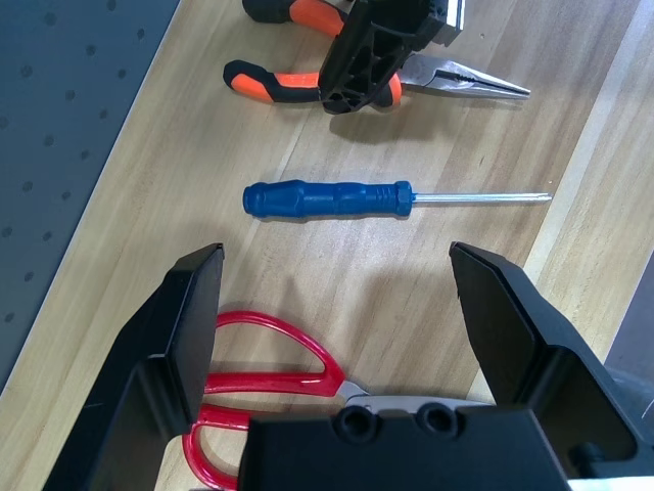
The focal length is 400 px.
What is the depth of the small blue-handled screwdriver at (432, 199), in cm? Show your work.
True span: about 15.7 cm
Edge pixels: (243, 199), (550, 199)
Span in the image = 550 - 243 = 307 px
Depth = focal length * true span / span in the image = 400 * 15.7 / 307 = 20.5 cm
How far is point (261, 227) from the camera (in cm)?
22.9
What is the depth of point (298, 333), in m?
0.216
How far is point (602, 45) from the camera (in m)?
0.201
